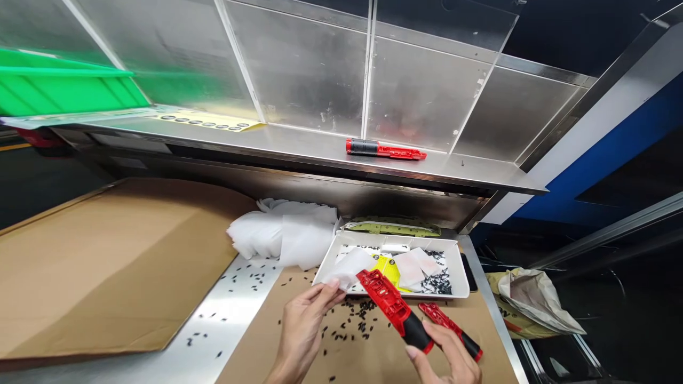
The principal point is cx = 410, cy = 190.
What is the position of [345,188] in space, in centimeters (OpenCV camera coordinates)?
(-21.0, -1.0, 55.8)

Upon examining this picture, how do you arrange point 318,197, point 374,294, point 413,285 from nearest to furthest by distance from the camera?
point 374,294 < point 413,285 < point 318,197

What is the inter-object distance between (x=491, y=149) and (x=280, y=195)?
0.680 m

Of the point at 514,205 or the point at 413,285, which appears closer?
the point at 413,285

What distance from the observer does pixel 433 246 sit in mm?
620

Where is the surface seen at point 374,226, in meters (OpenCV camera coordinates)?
(-0.107, 0.135, 0.502)

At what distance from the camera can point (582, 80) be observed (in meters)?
0.325

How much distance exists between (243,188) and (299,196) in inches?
6.68

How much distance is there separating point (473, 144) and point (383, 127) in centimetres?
22.8

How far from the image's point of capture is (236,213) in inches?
20.71

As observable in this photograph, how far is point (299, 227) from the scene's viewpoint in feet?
1.633

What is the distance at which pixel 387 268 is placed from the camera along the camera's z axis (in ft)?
1.634

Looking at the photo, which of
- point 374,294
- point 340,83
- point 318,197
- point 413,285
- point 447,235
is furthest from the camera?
point 447,235

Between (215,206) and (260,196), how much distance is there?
11.0 centimetres

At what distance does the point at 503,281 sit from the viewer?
71.8 centimetres

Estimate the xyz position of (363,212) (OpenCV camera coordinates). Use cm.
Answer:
(-19.2, 11.3, 69.5)

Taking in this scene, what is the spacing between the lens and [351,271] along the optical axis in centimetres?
27.6

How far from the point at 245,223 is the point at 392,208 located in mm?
444

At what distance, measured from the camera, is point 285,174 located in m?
0.518

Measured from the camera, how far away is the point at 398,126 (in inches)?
15.37

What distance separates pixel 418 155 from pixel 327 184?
342mm

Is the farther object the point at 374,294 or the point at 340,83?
the point at 340,83

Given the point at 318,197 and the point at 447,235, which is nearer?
the point at 318,197
